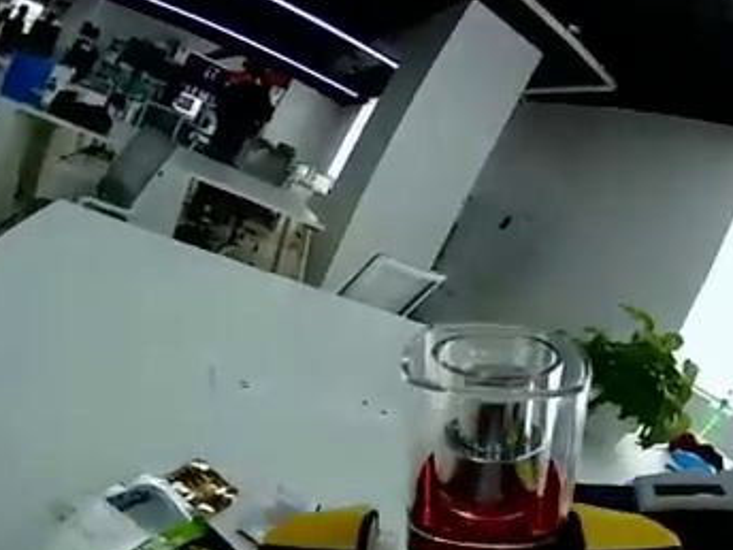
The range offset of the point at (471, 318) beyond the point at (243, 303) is 2.69 m.
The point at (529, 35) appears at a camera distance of 3.11 m.
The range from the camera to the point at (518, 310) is 3.20 m.
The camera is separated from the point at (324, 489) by 0.46 m.
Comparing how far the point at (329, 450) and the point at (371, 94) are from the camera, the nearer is the point at (329, 450).
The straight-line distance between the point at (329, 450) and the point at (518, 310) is 2.91 m.
